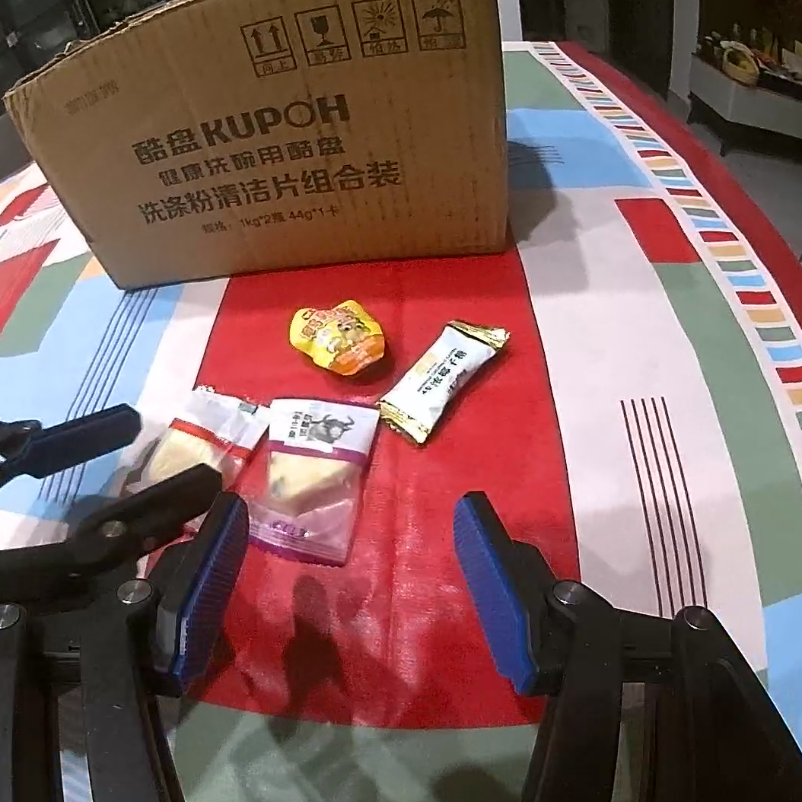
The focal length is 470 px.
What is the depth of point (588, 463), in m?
0.149
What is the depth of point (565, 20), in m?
2.264
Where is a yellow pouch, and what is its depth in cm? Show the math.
Position in the image: (339, 337)
Opposite edges: (294, 348), (383, 332)
Apparent size = √((383 - 294)² + (348 - 332)²) = 90 px
True size ≈ 3.8 cm
Depth = focal length × true size / apparent size = 470 × 3.8 / 90 = 19.8 cm
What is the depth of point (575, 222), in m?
0.228
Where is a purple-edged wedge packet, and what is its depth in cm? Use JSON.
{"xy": [313, 481], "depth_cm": 15.8}
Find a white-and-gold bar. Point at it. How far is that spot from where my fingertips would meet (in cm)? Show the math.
Where the fingertips would meet: at (354, 503), depth ≈ 12.9 cm
White-and-gold bar: at (442, 387), depth ≈ 17.0 cm
Forward = object depth - fingertip depth = 17.0 - 12.9 = 4.1 cm
Right of the fingertips ≈ 3.3 cm
Down from the fingertips ≈ -3.2 cm
Total distance = √(forward² + right² + down²) = √(4.1² + 3.3² + (-3.2)²) = 6.2 cm
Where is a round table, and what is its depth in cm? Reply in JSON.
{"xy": [686, 383], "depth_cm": 15.7}
